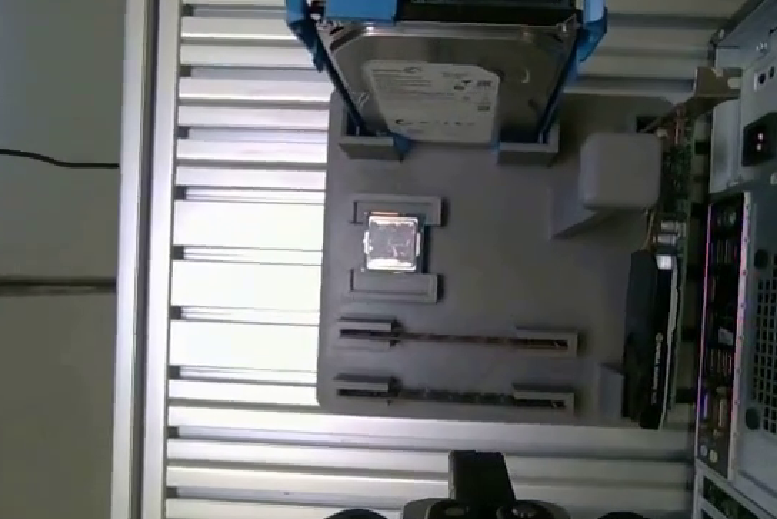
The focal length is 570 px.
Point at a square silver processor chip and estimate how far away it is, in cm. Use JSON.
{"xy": [394, 235], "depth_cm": 34.1}
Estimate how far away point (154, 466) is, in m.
0.365
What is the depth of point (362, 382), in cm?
33.3
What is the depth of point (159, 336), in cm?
36.5
